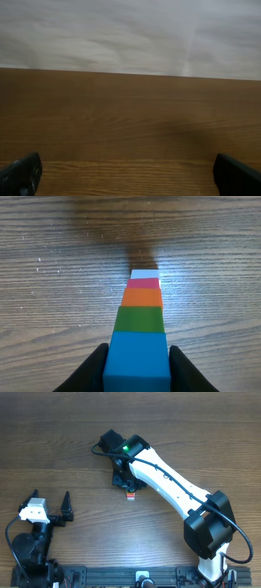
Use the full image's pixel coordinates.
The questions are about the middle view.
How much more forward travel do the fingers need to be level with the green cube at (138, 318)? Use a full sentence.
Only counting the approach direction, the green cube at (138, 318) is forward of the fingertip plane by 1.1 cm.
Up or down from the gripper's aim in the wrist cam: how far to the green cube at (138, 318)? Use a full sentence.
The end-effector-frame vertical offset from the gripper line to the green cube at (138, 318) comes out to 1.4 cm up.
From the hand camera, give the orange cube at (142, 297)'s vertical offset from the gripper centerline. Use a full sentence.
To bring the jaws onto the orange cube at (142, 297) vertically in the wrist view, the gripper should travel 1.3 cm up.
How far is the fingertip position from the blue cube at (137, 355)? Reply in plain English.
Distance from the fingertips to the blue cube at (137, 355): 2.0 cm.
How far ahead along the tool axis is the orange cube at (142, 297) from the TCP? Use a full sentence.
Along the tool axis, the orange cube at (142, 297) sits beyond the tool tip by 3.5 cm.
